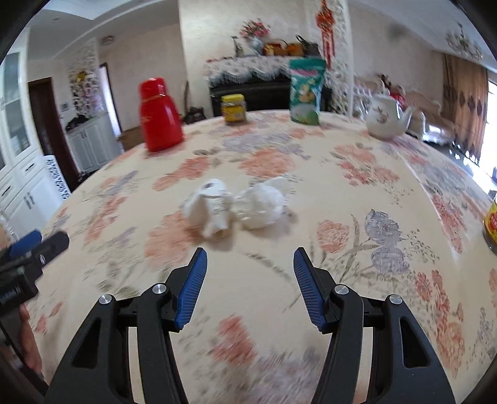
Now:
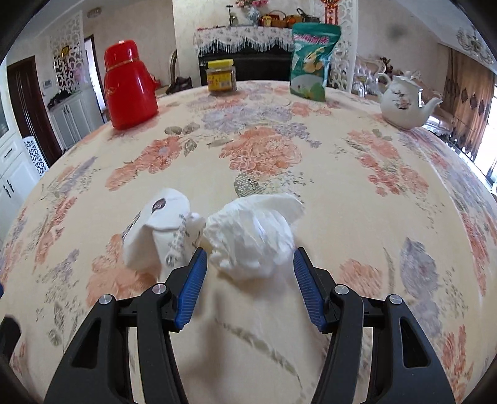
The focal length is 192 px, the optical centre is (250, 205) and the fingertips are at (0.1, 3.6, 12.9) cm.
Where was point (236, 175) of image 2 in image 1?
[251, 179]
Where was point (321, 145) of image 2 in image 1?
[311, 157]
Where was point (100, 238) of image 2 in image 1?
[154, 217]
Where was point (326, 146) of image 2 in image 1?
[314, 158]
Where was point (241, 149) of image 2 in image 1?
[253, 163]
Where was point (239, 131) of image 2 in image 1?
[252, 152]
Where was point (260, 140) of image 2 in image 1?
[266, 157]
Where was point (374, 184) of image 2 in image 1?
[348, 179]
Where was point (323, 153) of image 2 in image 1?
[312, 162]
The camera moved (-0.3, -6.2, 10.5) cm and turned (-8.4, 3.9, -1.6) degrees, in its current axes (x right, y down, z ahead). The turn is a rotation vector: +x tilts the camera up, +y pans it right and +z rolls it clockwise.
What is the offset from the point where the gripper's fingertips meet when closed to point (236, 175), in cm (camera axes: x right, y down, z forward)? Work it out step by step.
Same point in image 1: (251, 179)
Lens distortion: small
Without the rotation = (251, 179) rotated by (8.4, -3.9, 1.6) degrees = (239, 149)
Shift in y = 149 - 175 = -26 px
Pixels from centre = 149 - 205 = -56 px
Depth = (focal length · move down - pixels from centre · move ahead) / shift = (192 · (-6.2) - (-56) · 10.5) / (-26) = (-1190.4 - (-588)) / (-26) = -602.4 / (-26) = 23.2 cm
Right of the camera = (x - centre x) · depth / focal length = (236 - 250) · 23.2 / 192 = -1.7 cm
Down from the camera = (y - centre y) · depth / focal length = (175 - 205) · 23.2 / 192 = -3.6 cm
From the fingertips = (right, down, depth) - fingertips = (-1.7, -3.6, 23.2) - (0.1, 3.6, 12.9) = (-1.8, -7.2, 10.3) cm
Between the fingers? no
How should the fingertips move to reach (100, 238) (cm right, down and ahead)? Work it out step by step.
Same point in image 1: (154, 217)
Lens distortion: too large to triangulate
Depth by eye ≈ 16.6 cm
Right of the camera ≈ -17.0 cm
Down from the camera ≈ 3.7 cm
From the fingertips = (right, down, depth) - fingertips = (-17.0, 3.7, 16.6) - (0.1, 3.6, 12.9) = (-17.1, 0.1, 3.7) cm
Between the fingers? no
